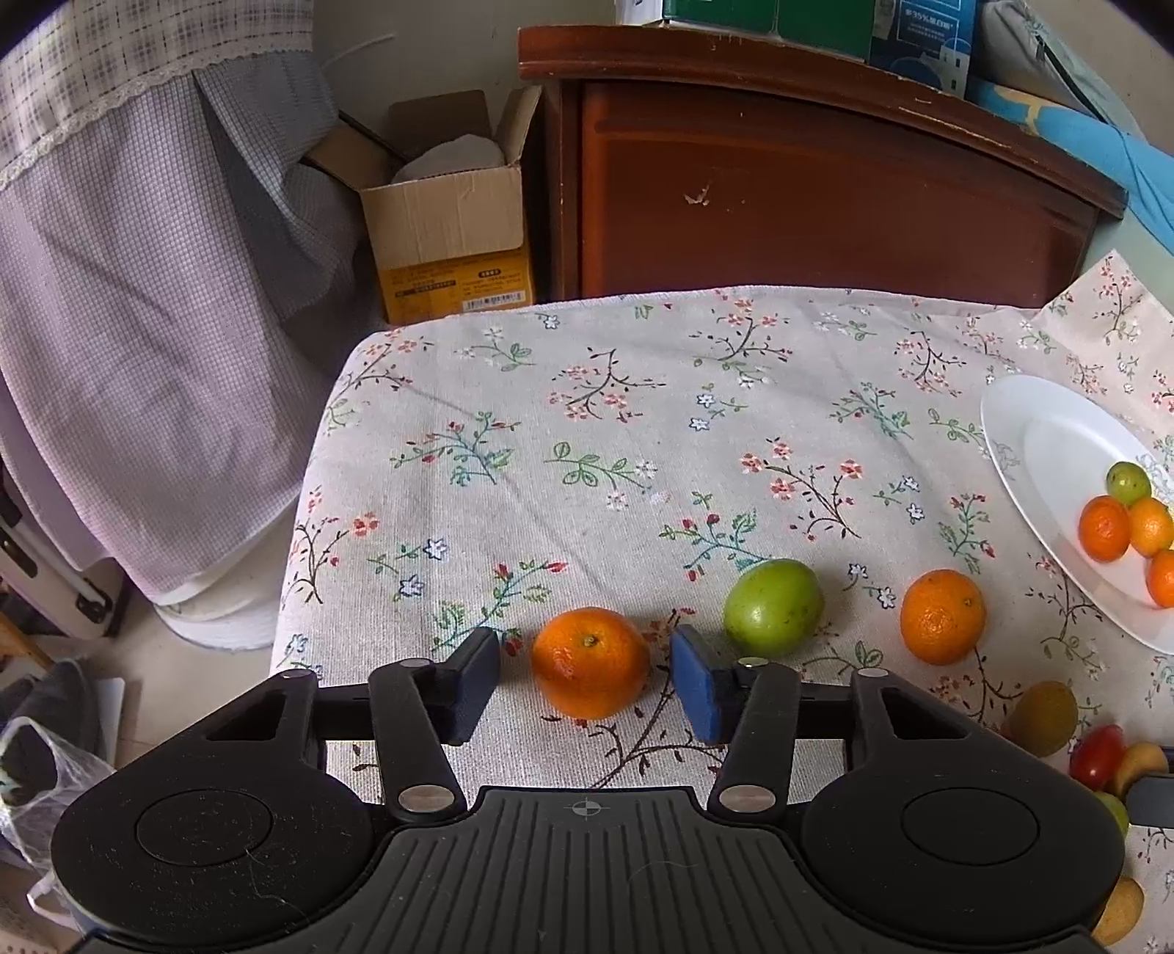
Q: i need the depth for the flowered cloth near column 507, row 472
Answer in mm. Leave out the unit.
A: 221
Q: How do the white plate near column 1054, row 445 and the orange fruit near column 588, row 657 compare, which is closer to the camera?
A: orange fruit
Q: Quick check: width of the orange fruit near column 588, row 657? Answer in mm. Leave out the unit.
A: 32
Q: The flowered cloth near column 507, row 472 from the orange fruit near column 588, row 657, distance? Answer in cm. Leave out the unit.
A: 10.1
